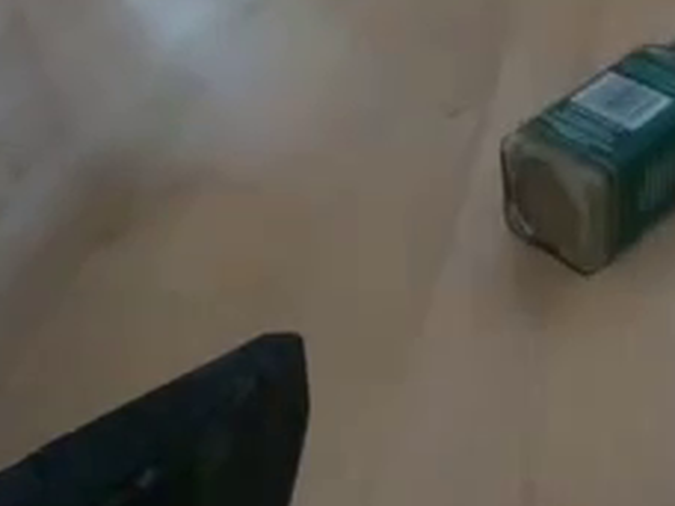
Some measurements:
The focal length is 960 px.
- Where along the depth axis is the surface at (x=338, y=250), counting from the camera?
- Roughly 36.4 cm.
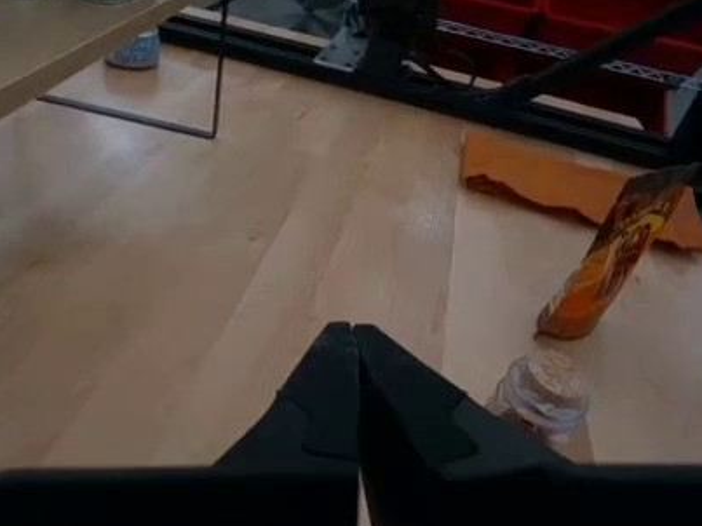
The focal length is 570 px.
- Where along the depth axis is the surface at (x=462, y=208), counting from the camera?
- Roughly 49.5 cm.
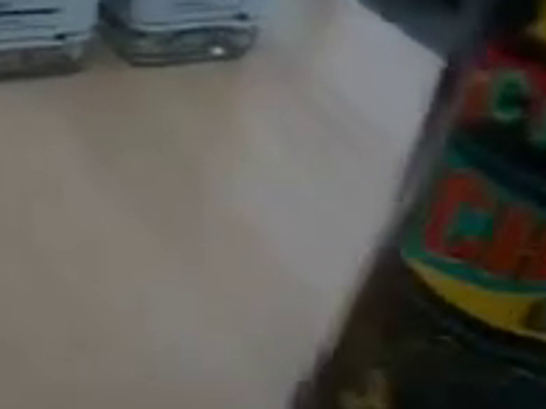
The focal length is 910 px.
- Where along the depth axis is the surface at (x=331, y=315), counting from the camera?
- Roughly 18.8 cm.
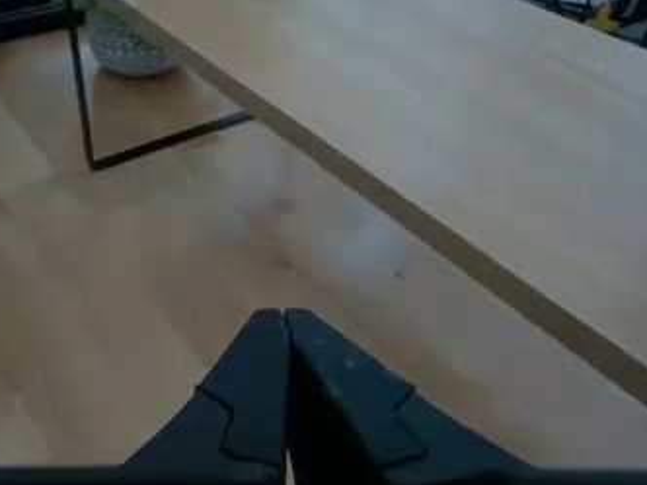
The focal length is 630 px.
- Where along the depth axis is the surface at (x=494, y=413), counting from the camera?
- Roughly 34.3 cm.
